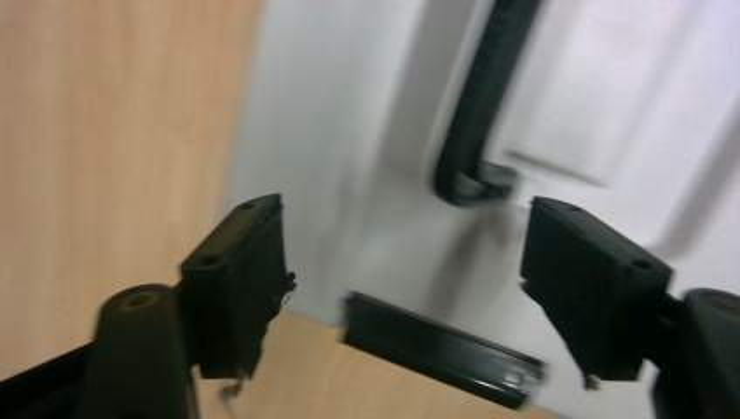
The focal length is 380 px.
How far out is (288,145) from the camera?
26.6 cm

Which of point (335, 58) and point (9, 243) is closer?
point (335, 58)

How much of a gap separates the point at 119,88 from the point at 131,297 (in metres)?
0.27

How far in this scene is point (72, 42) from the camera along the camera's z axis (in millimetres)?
276

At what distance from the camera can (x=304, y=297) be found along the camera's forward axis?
0.29m

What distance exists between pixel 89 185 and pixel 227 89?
147mm

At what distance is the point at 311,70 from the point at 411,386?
25.1 cm

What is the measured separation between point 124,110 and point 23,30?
93 mm

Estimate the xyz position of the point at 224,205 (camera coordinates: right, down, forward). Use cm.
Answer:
(-11.1, -0.4, 28.8)

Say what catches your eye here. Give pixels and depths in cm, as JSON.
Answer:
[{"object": "latch", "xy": [442, 348], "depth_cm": 12.7}]

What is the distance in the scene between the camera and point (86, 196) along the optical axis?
0.31 metres

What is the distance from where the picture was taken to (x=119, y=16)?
26.5cm

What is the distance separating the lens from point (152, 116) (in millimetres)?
280

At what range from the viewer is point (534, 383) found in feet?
0.40

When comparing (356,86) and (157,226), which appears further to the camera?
(157,226)

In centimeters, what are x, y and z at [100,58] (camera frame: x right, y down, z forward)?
(-19.8, -11.1, 27.5)

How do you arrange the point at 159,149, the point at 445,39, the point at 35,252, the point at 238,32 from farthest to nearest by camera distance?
the point at 35,252 > the point at 159,149 > the point at 238,32 > the point at 445,39

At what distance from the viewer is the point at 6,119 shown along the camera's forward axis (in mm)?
301
